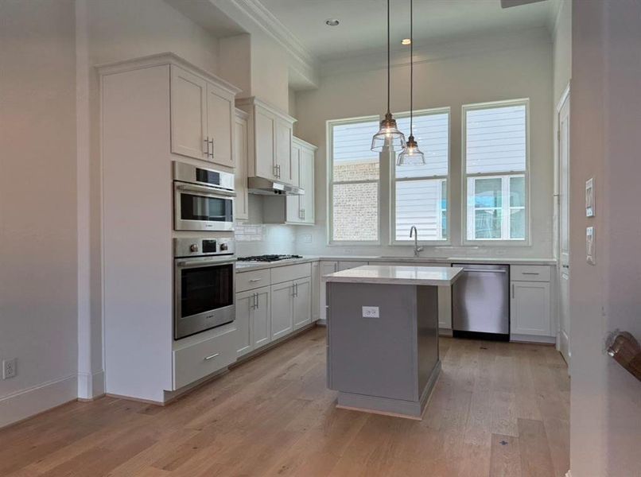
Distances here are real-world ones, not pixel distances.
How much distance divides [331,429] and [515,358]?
230 centimetres

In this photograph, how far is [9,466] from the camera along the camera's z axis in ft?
7.04

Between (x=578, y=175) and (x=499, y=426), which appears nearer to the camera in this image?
(x=578, y=175)

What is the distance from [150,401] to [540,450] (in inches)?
96.7

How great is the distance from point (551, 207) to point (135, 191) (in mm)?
4439

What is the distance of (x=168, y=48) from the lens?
12.6 feet

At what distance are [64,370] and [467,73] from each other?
5216 mm

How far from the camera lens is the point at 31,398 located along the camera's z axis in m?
2.72

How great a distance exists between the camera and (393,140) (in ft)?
10.4

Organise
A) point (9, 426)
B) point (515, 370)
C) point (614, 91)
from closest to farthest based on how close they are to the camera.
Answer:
point (614, 91), point (9, 426), point (515, 370)

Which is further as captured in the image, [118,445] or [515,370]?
[515,370]

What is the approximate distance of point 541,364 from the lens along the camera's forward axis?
12.6 feet

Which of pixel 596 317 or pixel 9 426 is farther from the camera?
pixel 9 426

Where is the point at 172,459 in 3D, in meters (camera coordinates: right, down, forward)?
(-0.77, 1.15, 2.22)

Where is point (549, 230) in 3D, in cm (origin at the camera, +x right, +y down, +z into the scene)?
(266, -10, 496)

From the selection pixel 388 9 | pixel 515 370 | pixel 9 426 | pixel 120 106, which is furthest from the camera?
pixel 388 9

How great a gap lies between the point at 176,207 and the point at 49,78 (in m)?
1.18

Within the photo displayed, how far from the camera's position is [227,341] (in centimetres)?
349

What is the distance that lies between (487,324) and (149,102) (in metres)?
3.98

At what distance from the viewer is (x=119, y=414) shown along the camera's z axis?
9.12 ft

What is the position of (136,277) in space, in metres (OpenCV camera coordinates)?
(-1.30, 0.27, 3.02)

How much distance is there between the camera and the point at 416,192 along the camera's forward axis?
5.59 meters

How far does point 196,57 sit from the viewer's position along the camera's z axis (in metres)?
4.23
